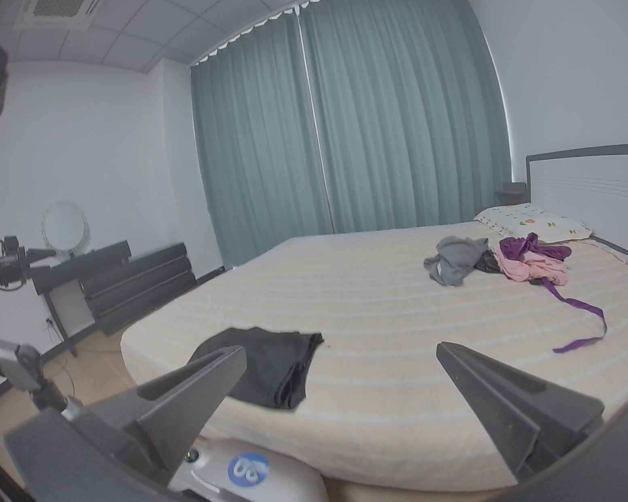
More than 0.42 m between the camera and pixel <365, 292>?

yes

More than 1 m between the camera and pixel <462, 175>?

yes

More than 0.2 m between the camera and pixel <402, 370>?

yes

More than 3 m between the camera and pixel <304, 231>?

no

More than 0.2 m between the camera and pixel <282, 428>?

yes

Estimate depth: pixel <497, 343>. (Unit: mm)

318 mm

